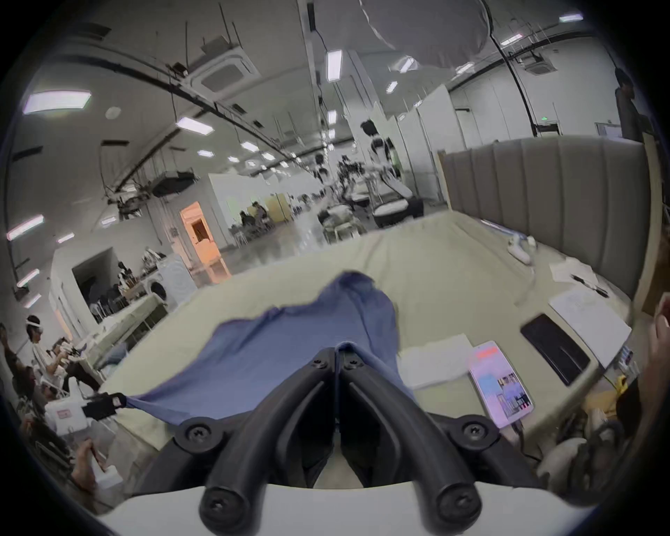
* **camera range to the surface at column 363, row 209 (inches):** 193.1
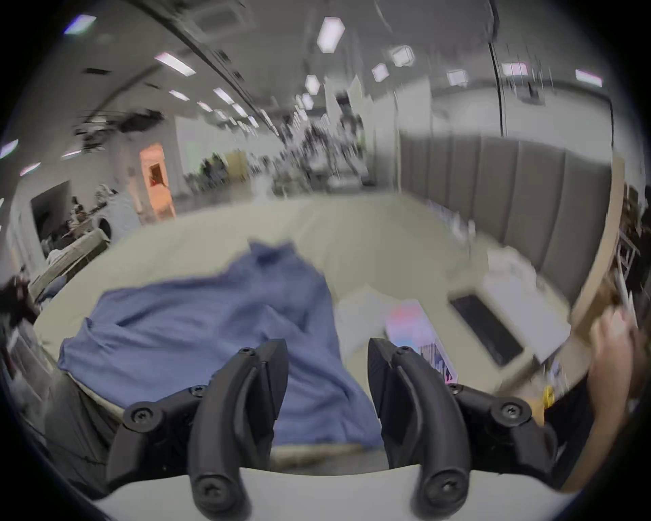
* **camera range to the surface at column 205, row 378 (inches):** 7.4
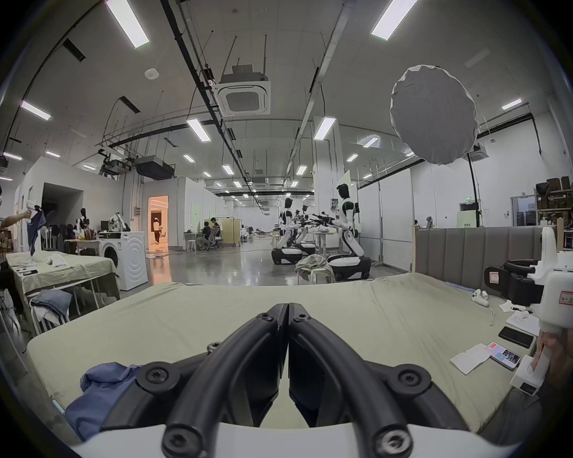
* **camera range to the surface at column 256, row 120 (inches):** 243.9
